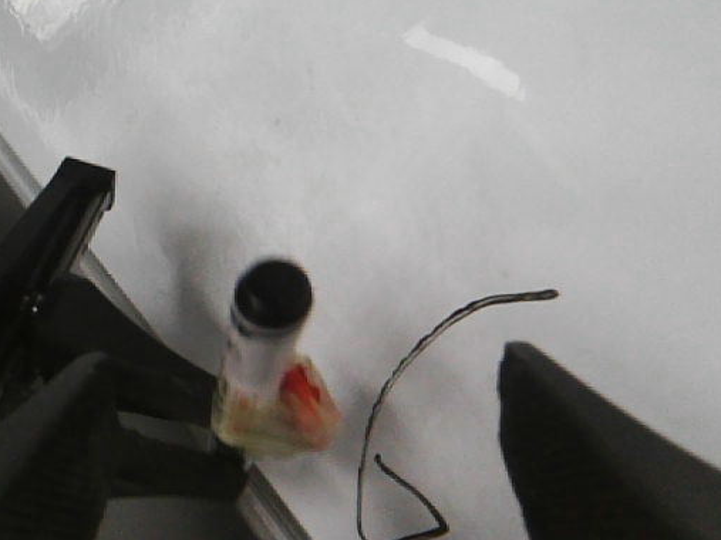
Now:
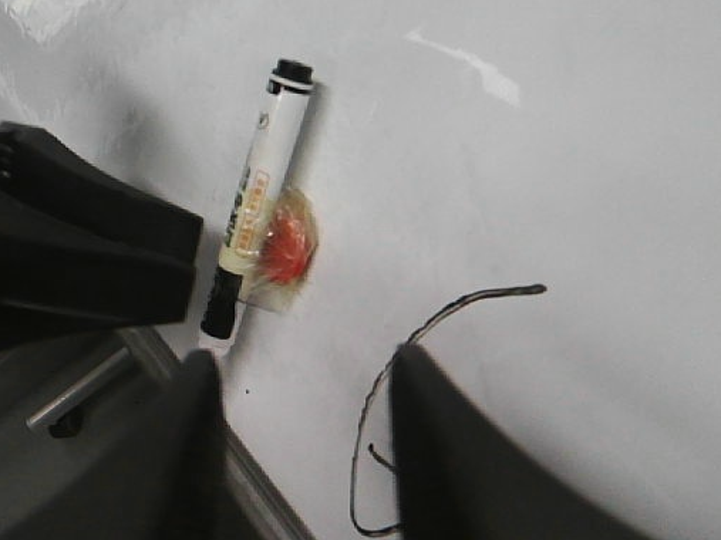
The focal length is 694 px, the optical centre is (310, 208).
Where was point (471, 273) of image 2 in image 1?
[481, 278]
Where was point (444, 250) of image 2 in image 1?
[453, 254]
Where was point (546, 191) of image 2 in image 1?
[560, 193]
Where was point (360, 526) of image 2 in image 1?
[368, 539]
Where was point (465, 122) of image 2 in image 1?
[475, 121]
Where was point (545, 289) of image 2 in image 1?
[557, 294]
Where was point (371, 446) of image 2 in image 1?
[378, 457]
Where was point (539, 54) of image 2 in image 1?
[552, 49]
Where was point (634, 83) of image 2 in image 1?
[654, 79]
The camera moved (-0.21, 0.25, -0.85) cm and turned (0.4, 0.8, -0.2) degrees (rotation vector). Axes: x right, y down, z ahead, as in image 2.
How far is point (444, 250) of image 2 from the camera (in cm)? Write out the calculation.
Same point in image 1: (453, 254)
Lens distortion: small
Corrected for the turn = (453, 254) rotated by (-0.4, -0.8, 0.2) degrees = (443, 259)
Disparity in y = 259 − 250 = 9 px, too small to triangulate
Depth ≈ 22.7 cm
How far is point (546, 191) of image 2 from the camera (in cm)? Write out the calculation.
Same point in image 1: (560, 193)
Lens distortion: small
Corrected for the turn = (560, 193) rotated by (-0.4, -0.8, 0.2) degrees = (549, 199)
Disparity in y = 199 − 191 = 8 px, too small to triangulate
Depth ≈ 20.3 cm
